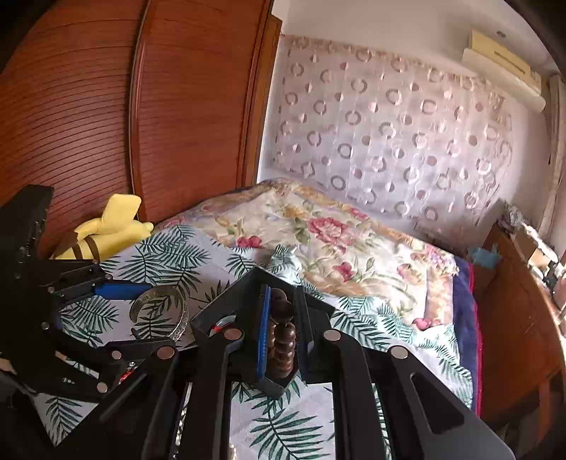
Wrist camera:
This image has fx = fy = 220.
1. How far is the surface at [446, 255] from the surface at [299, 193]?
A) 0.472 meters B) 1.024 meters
B)
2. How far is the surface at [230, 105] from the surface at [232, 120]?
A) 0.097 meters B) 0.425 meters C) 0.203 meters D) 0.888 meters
A)
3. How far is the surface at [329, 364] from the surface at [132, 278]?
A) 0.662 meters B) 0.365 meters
B)
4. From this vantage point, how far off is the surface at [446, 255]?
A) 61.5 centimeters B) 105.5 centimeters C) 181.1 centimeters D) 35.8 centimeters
B)
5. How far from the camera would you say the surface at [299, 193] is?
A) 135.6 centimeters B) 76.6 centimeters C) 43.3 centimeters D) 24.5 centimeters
A)
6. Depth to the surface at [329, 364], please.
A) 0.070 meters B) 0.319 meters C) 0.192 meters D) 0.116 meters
A)
